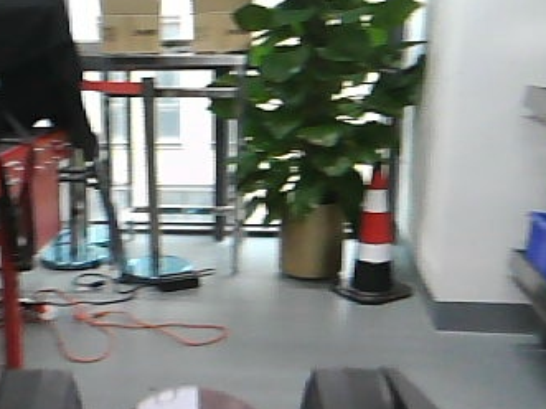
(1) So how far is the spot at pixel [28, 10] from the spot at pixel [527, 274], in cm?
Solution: Roughly 150.6 cm.
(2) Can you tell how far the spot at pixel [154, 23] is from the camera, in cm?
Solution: It's about 306.4 cm away.
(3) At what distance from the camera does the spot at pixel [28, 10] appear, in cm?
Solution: It's roughly 182.7 cm from the lens.
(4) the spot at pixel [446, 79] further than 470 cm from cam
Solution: No
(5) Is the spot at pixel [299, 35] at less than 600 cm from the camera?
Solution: Yes
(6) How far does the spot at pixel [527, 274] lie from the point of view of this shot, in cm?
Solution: It's about 236.1 cm away.
